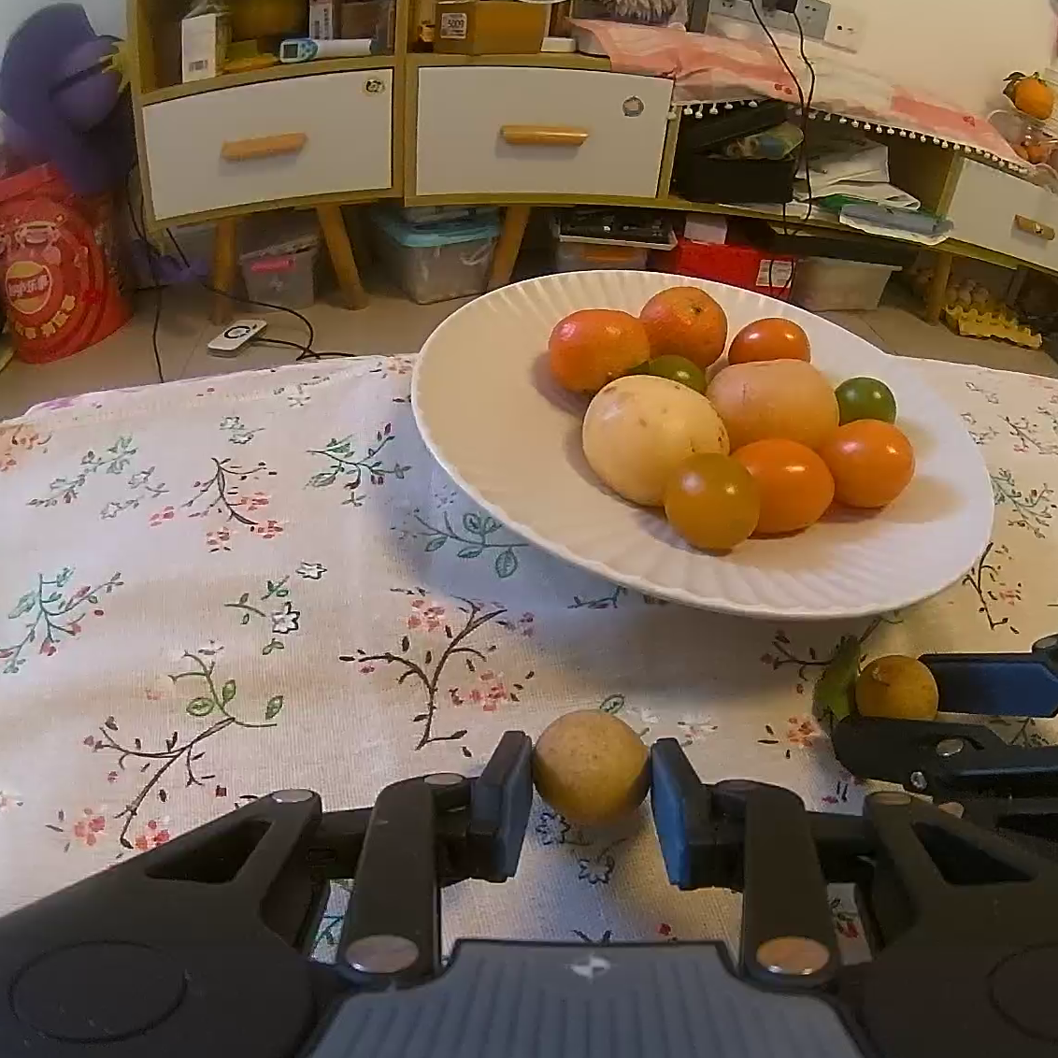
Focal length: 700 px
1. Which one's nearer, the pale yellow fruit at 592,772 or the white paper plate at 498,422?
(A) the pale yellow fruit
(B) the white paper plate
A
